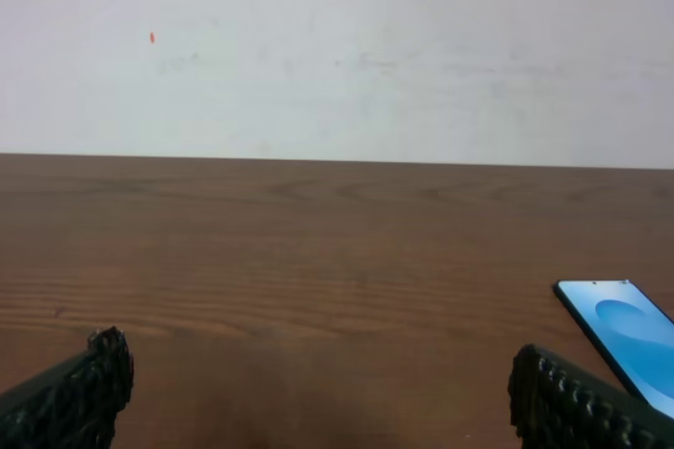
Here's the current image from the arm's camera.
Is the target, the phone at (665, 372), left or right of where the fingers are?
Right
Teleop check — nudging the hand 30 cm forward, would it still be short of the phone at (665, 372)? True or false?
False
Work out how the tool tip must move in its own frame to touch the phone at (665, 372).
24.9 cm right / 15.1 cm down / 14.3 cm forward
